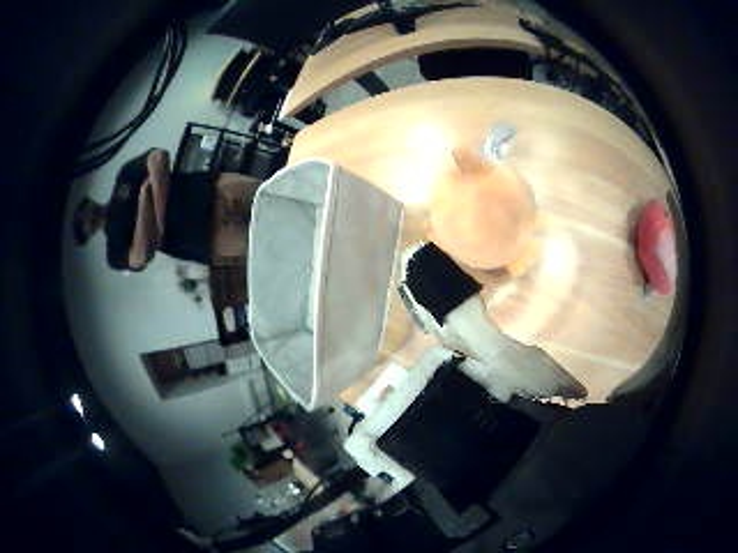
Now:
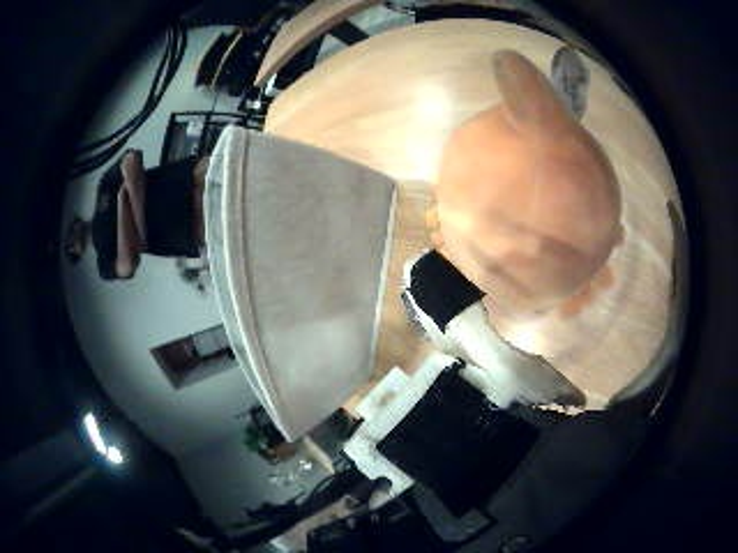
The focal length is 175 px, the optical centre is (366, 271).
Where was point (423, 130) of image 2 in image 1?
[421, 172]
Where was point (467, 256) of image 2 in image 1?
[445, 238]
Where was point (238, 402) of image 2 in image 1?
[226, 420]
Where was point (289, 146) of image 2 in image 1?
[355, 178]
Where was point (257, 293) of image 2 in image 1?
[331, 253]
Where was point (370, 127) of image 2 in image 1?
[386, 168]
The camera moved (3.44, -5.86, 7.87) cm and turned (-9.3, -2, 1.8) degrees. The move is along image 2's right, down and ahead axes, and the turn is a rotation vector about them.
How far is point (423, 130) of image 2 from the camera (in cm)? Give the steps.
In image 1: (421, 172)
Lens distortion: too large to triangulate
Estimated depth ≈ 14.3 cm
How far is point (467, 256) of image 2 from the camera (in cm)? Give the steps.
In image 1: (445, 238)
Lens distortion: too large to triangulate
Estimated depth ≈ 8.7 cm
